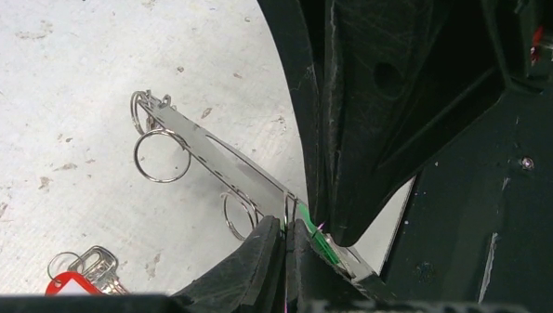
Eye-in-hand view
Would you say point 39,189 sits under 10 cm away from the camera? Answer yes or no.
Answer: no
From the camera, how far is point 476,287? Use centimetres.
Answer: around 25.3 cm
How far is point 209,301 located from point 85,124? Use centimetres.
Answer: around 24.6 cm
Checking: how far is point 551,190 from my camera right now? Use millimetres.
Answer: around 298 mm
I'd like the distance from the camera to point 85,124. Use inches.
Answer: around 11.1 in
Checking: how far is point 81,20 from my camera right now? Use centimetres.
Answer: around 32.9 cm
